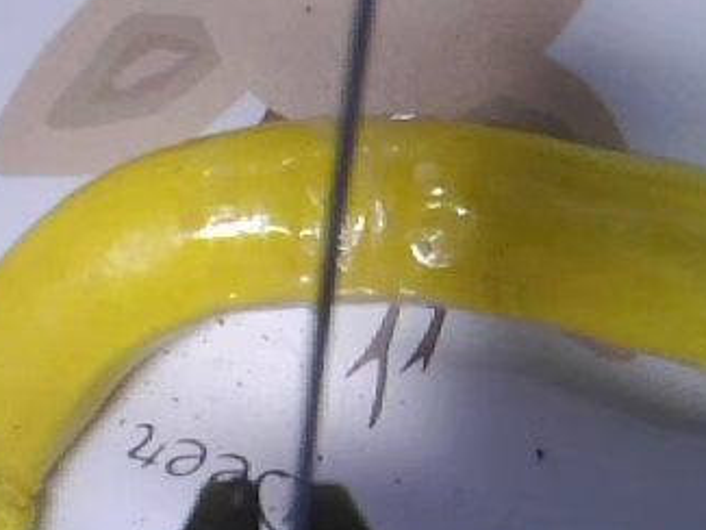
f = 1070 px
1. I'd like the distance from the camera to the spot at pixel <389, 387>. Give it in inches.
8 inches.
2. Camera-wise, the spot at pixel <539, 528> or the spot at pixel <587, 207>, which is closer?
The spot at pixel <587, 207>.
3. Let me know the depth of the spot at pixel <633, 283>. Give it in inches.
7 inches.
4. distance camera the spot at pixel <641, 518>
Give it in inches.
8 inches.
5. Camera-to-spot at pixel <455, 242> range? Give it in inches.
7 inches.
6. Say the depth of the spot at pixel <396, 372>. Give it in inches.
8 inches.
